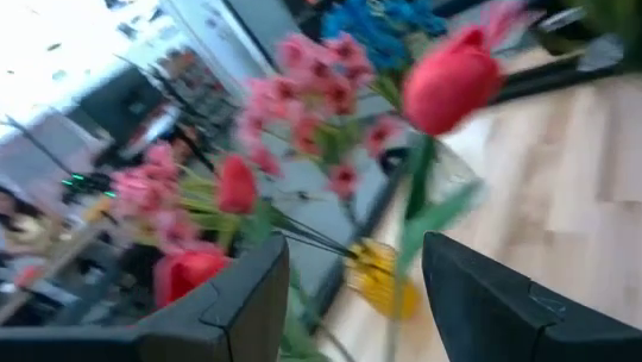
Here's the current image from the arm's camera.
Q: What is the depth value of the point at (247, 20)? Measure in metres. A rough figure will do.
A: around 5.3 metres
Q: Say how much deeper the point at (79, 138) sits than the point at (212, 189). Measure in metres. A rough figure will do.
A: around 3.4 metres
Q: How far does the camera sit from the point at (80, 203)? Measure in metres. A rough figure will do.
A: around 3.0 metres
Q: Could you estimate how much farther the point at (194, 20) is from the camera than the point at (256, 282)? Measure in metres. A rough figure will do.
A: around 5.1 metres
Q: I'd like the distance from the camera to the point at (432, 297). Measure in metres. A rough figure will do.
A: around 0.1 metres
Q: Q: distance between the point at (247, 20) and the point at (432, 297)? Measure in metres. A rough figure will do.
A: around 5.8 metres
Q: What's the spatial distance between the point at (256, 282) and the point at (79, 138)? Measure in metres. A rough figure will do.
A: around 4.3 metres
